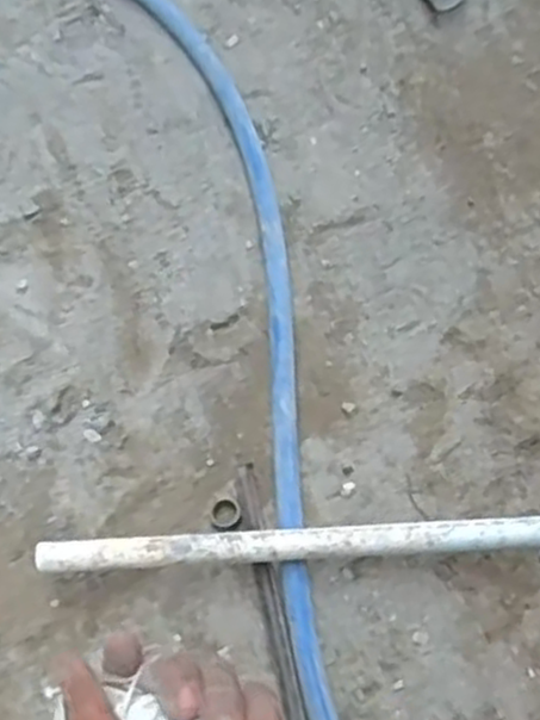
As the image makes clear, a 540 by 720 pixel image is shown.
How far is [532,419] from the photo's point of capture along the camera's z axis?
640mm

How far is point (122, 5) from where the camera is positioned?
81.2 cm

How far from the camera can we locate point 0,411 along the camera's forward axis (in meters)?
0.657

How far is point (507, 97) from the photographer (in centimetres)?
76.7

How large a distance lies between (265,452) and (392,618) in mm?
148

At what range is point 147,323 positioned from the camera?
68.8cm

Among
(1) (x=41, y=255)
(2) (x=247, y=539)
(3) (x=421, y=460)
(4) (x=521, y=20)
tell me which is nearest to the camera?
(2) (x=247, y=539)

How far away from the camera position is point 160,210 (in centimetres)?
73.6

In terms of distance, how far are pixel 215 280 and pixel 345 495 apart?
0.201 m

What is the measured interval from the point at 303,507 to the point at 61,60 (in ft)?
1.471

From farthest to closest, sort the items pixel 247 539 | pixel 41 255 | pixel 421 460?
pixel 41 255
pixel 421 460
pixel 247 539

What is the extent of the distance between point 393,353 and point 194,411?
0.503 ft

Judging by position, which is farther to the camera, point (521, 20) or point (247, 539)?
point (521, 20)

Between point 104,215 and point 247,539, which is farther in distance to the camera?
point 104,215

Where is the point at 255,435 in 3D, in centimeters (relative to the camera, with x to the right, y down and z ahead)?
(-1.0, 5.6, 65.0)

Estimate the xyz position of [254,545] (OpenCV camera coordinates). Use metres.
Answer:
(-0.010, 0.120, 0.570)

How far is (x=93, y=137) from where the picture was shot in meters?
0.765

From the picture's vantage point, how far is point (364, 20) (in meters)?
0.809

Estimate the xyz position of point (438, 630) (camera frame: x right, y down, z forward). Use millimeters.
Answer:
(111, 178, 578)

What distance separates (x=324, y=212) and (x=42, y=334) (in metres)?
0.239

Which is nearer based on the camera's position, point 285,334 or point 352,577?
point 352,577

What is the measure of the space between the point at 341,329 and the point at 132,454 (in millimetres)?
181

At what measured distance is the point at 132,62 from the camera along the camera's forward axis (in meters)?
0.786
